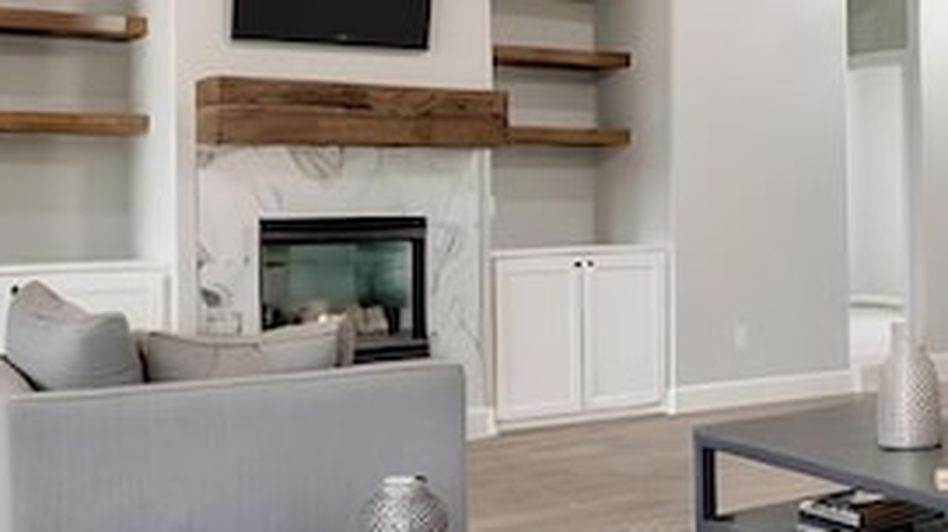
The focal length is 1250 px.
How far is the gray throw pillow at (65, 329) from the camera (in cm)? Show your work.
Edge pixels: (3, 343), (138, 343)
Physical span: about 28.3 cm
Span in pixels = 138 - 3 = 135 px
Depth = focal length * physical span / span in pixels = 1250 * 28.3 / 135 = 262.0 cm
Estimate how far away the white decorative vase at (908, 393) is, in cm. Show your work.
Edge pixels: (906, 322), (906, 451)
Physical span: about 36.4 cm
Span in pixels = 451 - 322 = 129 px
Depth = focal length * physical span / span in pixels = 1250 * 36.4 / 129 = 352.7 cm
